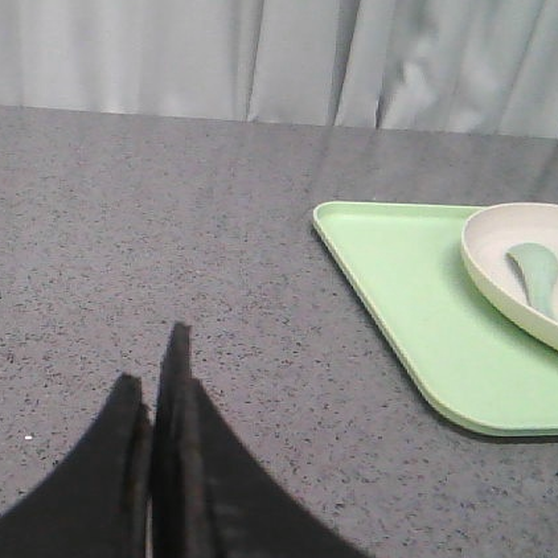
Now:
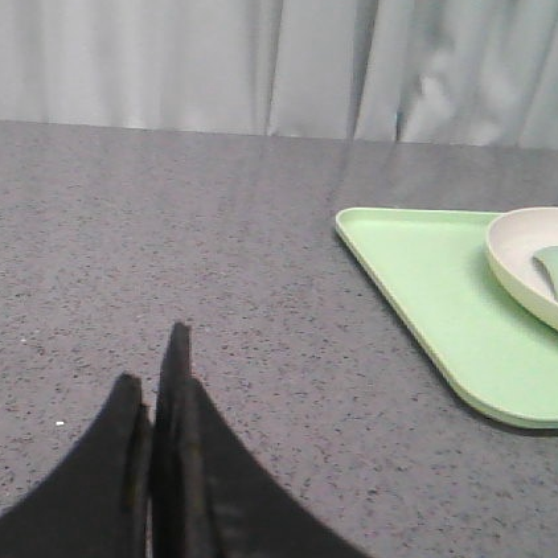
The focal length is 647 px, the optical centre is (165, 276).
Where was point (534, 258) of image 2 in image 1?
[508, 255]
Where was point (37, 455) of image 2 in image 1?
[4, 471]
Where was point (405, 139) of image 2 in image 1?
[385, 126]
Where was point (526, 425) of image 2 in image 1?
[493, 433]
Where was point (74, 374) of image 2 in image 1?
[44, 384]
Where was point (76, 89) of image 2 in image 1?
[51, 72]
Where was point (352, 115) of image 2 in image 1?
[333, 101]
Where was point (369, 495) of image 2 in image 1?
[336, 508]
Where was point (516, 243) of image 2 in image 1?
[490, 241]
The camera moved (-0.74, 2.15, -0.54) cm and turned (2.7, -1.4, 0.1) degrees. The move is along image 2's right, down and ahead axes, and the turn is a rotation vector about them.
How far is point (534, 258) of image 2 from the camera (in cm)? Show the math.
Same point in image 1: (508, 255)
Lens distortion: small
Corrected for the turn = (508, 255) rotated by (-2.7, 1.4, -0.1) degrees = (528, 285)
Shift in y = 285 - 258 = 27 px
Pixels from centre = 285 - 276 = 9 px
Depth = (focal length * move down - pixels from centre * move ahead) / shift = (647 * 2.15 - 9 * (-0.54)) / 27 = (1391.05 - (-4.86)) / 27 = 1395.91 / 27 = 51.7 cm
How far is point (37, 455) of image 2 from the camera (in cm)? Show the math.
Same point in image 1: (4, 471)
Lens distortion: small
Corrected for the turn = (4, 471) rotated by (-2.7, 1.4, -0.1) degrees = (19, 504)
Shift in y = 504 - 455 = 49 px
Pixels from centre = 504 - 276 = 228 px
Depth = (focal length * move down - pixels from centre * move ahead) / shift = (647 * 2.15 - 228 * (-0.54)) / 49 = (1391.05 - (-123.12)) / 49 = 1514.17 / 49 = 30.9 cm
